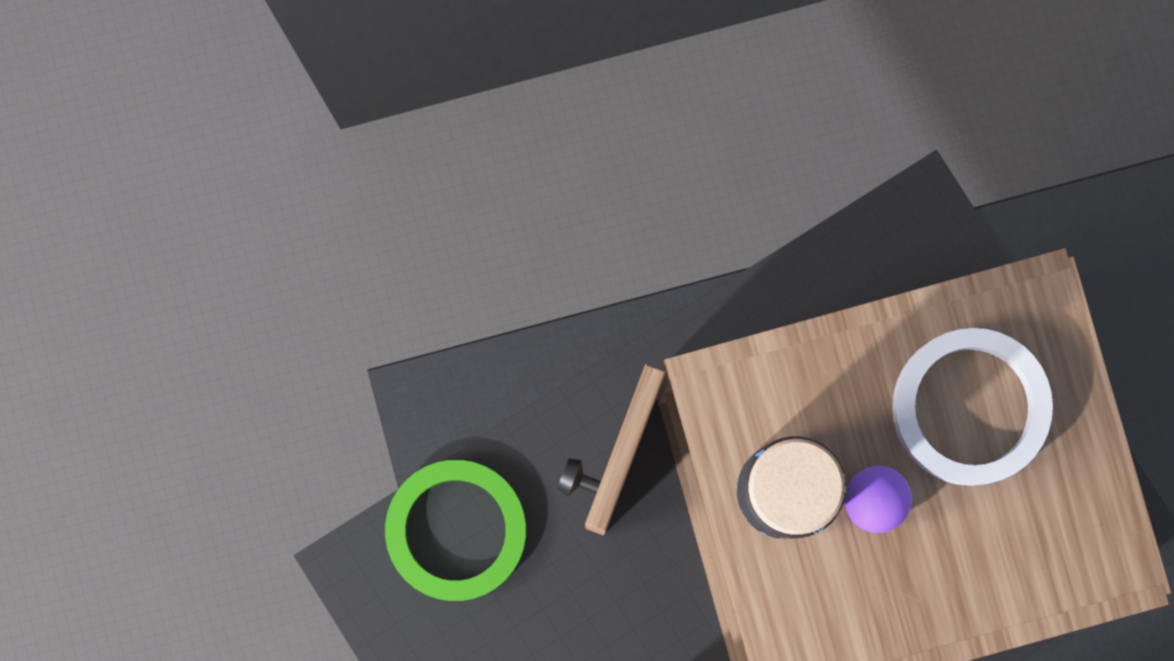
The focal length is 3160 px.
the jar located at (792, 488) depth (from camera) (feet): 6.3
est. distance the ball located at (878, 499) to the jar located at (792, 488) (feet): 0.3
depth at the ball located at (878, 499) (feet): 6.6
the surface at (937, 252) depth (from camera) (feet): 7.9
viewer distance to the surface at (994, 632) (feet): 6.7
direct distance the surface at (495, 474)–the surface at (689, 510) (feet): 0.5
